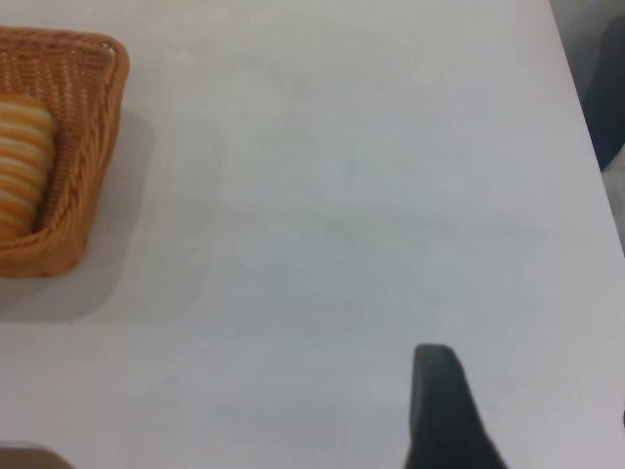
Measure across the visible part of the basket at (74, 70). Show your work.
True size ≈ 18.6 cm
Opposite edges: (64, 31), (64, 272)
Size in the image = 272 - 31 = 241 px
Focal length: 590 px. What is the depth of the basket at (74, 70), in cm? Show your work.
Distance = focal length · true size / size in the image = 590 · 18.6 / 241 = 45.5 cm
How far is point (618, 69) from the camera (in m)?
0.702
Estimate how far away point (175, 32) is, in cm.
58.9
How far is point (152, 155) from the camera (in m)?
0.513
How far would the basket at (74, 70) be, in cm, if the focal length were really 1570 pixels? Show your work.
Distance = focal length · true size / size in the image = 1570 · 18.6 / 241 = 121.2 cm
